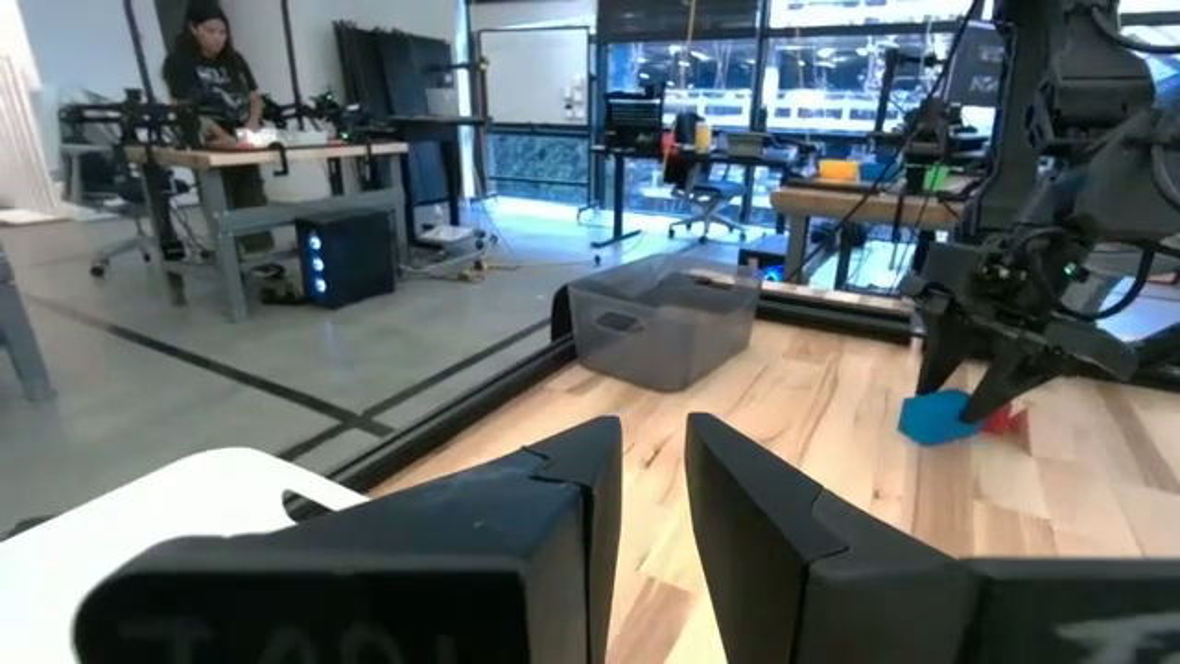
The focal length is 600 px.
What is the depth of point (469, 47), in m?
5.07
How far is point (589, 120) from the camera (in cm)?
501.5
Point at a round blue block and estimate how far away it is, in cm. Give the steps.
Pixel: (932, 425)
Edge pixels: (934, 392), (944, 443)
Size in pixels = √((944 − 934)² + (443 − 392)²) = 52 px
Physical size ≈ 4.1 cm
Depth = focal length × physical size ÷ size in pixels = 600 × 4.1 ÷ 52 = 47.3 cm
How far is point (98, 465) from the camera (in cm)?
193.0
